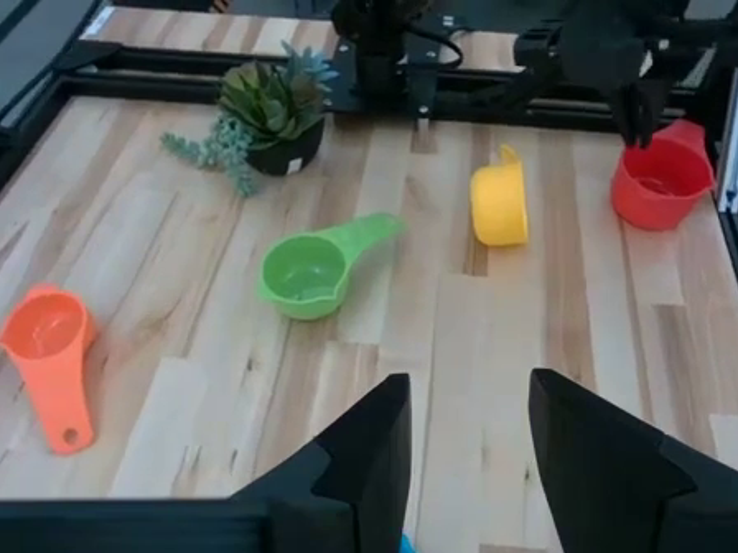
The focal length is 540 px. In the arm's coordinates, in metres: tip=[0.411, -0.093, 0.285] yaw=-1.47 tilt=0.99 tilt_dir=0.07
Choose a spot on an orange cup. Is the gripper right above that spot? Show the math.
Orange cup: pixel (46, 336)
Going straight down, the gripper lands: below the image
Error right in the image ≈ -0.298 m
Error up in the image ≈ 0.180 m
Image right, in the arm's axes = (cos(yaw), sin(yaw)) = (cos(-1.47), sin(-1.47)) = (0.101, -0.995)
Image up, in the arm's axes = (-sin(yaw), cos(yaw)) = (0.995, 0.101)
Move = error right · image right + error up · image up = -0.298 · (0.101, -0.995) + 0.180 · (0.995, 0.101) = (0.149, 0.315) m
New position = tip + move = (0.411, -0.093) + (0.149, 0.315) = (0.560, 0.222) m
Distance to move = √(0.149² + 0.315²) = 0.348 m
Lined up (within 0.02 m)? 0.348 ≥ 0.02, so no
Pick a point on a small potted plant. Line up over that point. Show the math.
Small potted plant: pixel (267, 134)
Going straight down, the gripper lands: below the image
Error right in the image ≈ -0.143 m
Error up in the image ≈ 0.367 m
Image right, in the arm's axes = (cos(yaw), sin(yaw)) = (cos(-1.47), sin(-1.47)) = (0.101, -0.995)
Image up, in the arm's axes = (-sin(yaw), cos(yaw)) = (0.995, 0.101)
Move = error right · image right + error up · image up = -0.143 · (0.101, -0.995) + 0.367 · (0.995, 0.101) = (0.351, 0.179) m
New position = tip + move = (0.411, -0.093) + (0.351, 0.179) = (0.762, 0.086) m
Distance to move = √(0.351² + 0.179²) = 0.394 m
Lined up to begin with (within 0.02 m)? 0.394 ≥ 0.02, so no
